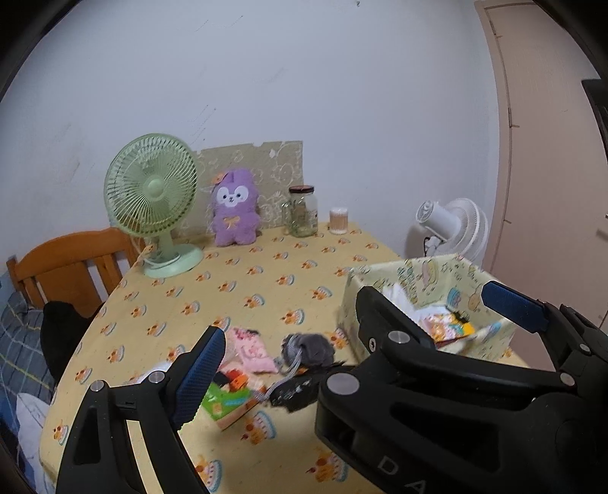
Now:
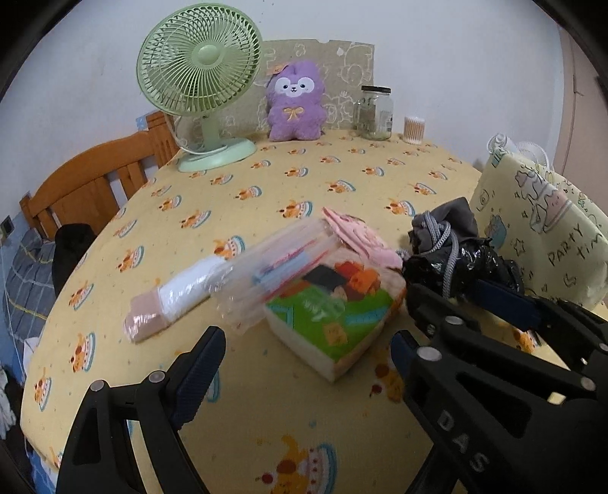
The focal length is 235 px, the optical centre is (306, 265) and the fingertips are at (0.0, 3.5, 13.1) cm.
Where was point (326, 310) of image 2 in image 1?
[216, 396]
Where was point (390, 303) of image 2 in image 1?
[250, 395]
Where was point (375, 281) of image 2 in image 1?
[245, 382]
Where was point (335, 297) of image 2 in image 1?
[222, 390]
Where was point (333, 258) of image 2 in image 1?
[227, 367]
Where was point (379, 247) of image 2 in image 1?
[256, 358]
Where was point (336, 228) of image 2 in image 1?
[234, 345]
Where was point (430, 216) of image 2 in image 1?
[291, 342]
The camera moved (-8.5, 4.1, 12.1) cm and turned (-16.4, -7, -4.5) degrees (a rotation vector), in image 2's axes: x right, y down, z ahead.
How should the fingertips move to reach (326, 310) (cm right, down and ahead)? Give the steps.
Same point in image 1: (216, 396)
Lens distortion: too large to triangulate
Depth ~ 12.2 cm
Right of the camera = (x - centre x) * depth / focal length = (326 - 306) * 12.2 / 235 = 1.0 cm
Down from the camera = (y - centre y) * depth / focal length = (310 - 265) * 12.2 / 235 = 2.3 cm
From the fingertips = (right, down, depth) - fingertips = (1.0, 2.3, 12.2) - (0.0, 3.5, 13.1) = (1.0, -1.2, -0.9) cm
Between the fingers? maybe
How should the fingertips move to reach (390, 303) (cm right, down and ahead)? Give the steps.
Same point in image 1: (250, 395)
Lens distortion: too large to triangulate
Depth ~ 12.4 cm
Right of the camera ~ 4.7 cm
Down from the camera ~ 2.1 cm
From the fingertips = (right, down, depth) - fingertips = (4.7, 2.1, 12.4) - (0.0, 3.5, 13.1) = (4.7, -1.4, -0.7) cm
Between the fingers? maybe
